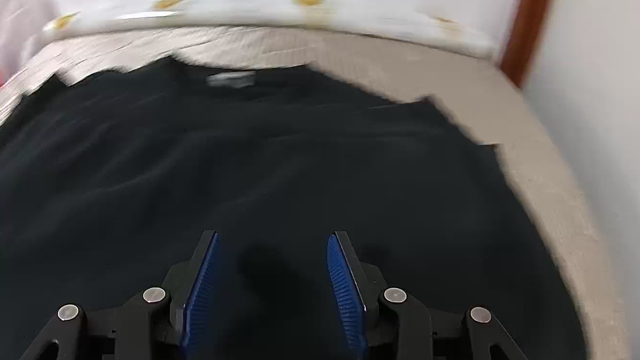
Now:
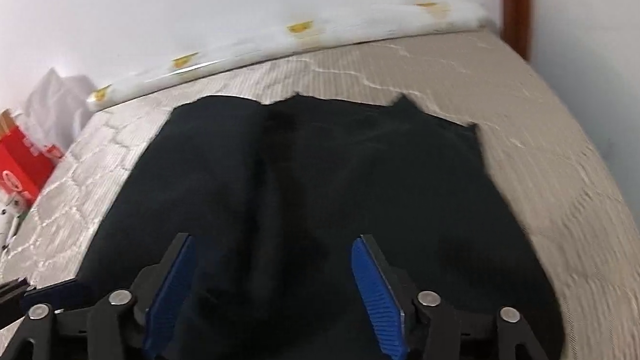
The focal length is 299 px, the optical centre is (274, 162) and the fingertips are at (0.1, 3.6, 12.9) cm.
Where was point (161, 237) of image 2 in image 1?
[132, 202]
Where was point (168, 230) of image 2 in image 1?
[142, 196]
